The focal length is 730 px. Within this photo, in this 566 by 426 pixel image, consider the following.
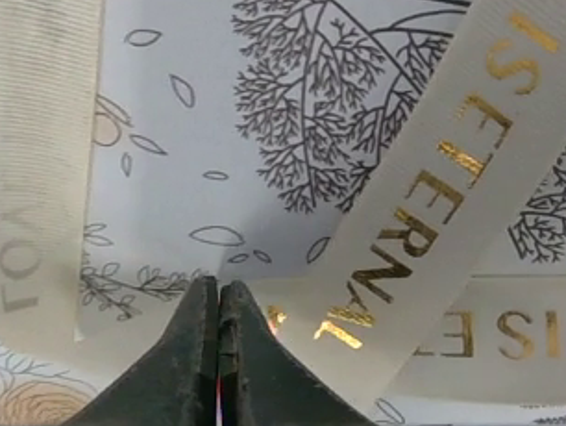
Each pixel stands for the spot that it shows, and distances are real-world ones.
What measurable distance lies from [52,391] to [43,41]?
9.3 centimetres

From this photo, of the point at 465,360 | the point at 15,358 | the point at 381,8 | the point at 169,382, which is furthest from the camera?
the point at 15,358

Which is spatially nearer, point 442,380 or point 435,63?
point 435,63

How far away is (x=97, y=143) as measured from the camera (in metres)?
0.15

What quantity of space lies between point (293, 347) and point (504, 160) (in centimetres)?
5.9

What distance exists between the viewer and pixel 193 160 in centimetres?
14.4

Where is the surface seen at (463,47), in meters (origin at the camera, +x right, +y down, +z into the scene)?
(0.030, -0.028, 0.124)

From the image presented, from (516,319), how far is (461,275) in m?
0.01

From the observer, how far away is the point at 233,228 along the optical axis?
0.15m

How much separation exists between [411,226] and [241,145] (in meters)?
0.04

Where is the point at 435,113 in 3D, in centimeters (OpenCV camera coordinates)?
(2.7, -1.7, 13.0)

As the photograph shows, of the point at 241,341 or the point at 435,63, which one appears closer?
the point at 241,341

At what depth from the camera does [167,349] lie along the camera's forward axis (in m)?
0.10

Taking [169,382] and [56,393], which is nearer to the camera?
[169,382]

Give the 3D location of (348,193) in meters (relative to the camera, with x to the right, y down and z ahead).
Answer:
(0.013, -0.004, 0.142)

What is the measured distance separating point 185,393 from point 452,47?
0.07 meters

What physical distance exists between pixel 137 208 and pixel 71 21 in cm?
4.0

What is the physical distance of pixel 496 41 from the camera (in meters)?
0.12

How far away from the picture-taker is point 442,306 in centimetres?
14.6

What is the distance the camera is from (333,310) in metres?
0.15

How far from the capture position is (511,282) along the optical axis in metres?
0.15

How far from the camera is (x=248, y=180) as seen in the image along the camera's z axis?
14.4 cm

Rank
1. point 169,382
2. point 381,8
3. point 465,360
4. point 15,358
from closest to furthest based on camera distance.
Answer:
1. point 169,382
2. point 381,8
3. point 465,360
4. point 15,358
